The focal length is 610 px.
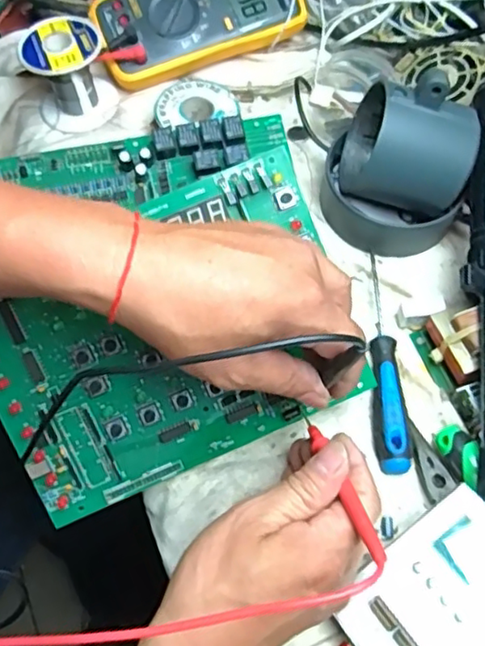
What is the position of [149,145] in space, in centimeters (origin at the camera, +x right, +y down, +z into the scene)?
(-6.9, -13.2, 45.2)

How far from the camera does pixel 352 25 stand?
0.527 metres

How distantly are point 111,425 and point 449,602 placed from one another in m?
0.211

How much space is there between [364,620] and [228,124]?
0.339 meters

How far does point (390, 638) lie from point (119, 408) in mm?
195

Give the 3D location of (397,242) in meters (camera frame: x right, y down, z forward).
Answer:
(0.117, -0.061, 0.464)

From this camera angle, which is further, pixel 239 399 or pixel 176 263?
pixel 239 399

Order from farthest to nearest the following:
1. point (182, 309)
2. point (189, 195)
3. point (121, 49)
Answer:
point (121, 49) > point (189, 195) > point (182, 309)

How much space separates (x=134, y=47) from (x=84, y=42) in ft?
0.150

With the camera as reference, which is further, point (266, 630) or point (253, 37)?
point (253, 37)

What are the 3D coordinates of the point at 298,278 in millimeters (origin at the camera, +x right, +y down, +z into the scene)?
(25, -20, 275)

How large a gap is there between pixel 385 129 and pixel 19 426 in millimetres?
301

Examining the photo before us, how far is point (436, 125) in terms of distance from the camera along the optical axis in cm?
40.7

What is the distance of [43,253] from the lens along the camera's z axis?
0.259m

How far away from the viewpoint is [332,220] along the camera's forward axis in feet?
1.586

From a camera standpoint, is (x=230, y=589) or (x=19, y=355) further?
(x=19, y=355)

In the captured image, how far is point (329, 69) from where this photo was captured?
516mm

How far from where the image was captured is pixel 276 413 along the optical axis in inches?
15.04

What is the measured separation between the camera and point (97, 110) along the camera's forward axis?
1.709ft

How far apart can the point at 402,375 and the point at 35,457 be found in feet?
0.804

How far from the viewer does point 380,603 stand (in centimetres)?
32.9

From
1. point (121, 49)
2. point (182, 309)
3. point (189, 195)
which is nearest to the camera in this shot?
point (182, 309)

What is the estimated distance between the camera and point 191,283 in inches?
10.66
